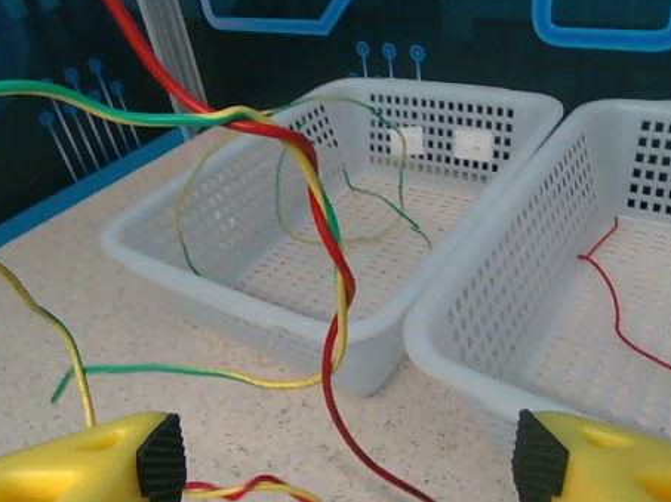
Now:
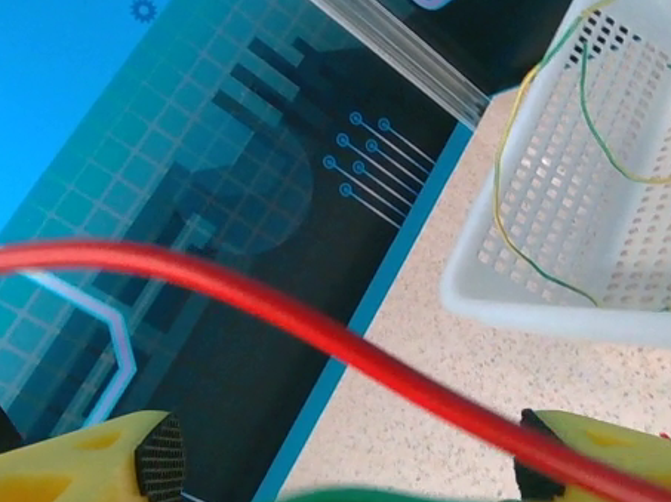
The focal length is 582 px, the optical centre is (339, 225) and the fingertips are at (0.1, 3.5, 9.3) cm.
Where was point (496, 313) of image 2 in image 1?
[143, 265]
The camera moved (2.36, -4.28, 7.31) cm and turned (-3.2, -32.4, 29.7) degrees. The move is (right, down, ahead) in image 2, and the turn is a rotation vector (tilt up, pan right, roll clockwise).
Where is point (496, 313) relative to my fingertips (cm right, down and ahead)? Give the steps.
In image 1: (143, 265)
Lens distortion: small
Without the rotation = (143, 265) rotated by (3.2, 32.4, -29.7) degrees = (504, 238)
Shift in y = 238 − 313 = -75 px
Pixels from centre = 238 − 225 = 13 px
Depth = (focal length × move down − pixels from centre × move ahead) / shift = (582 × (-4.28) − 13 × 7.31) / (-75) = (-2490.96 − 95.03) / (-75) = -2585.99 / (-75) = 34.5 cm
Right of the camera = (x − centre x) × depth / focal length = (496 − 339) × 34.5 / 582 = 9.3 cm
Down from the camera = (y − centre y) × depth / focal length = (313 − 225) × 34.5 / 582 = 5.2 cm
Offset = (right, down, depth) − fingertips = (9.3, 5.2, 34.5) − (0.1, 3.5, 9.3) = (9.2, 1.7, 25.2) cm
Is that point where the fingertips would close? no
